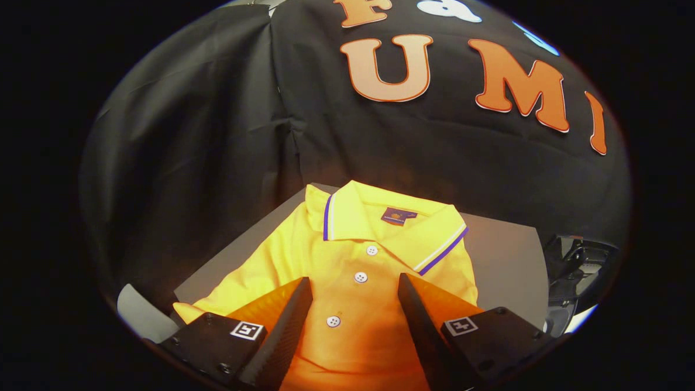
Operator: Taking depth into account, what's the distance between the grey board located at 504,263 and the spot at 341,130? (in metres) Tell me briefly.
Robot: Roughly 0.729m in a straight line.
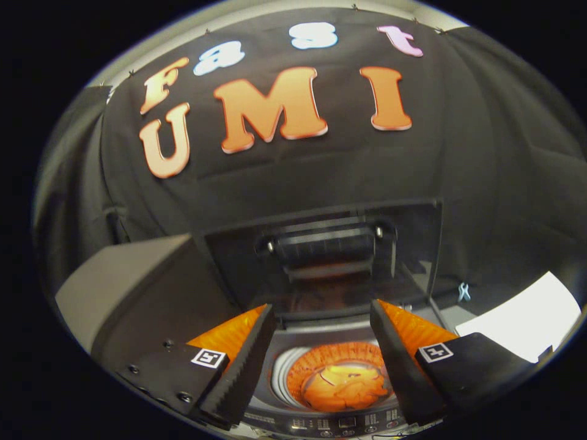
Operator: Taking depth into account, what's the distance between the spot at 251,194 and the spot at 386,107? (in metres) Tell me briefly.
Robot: Roughly 0.616m in a straight line.
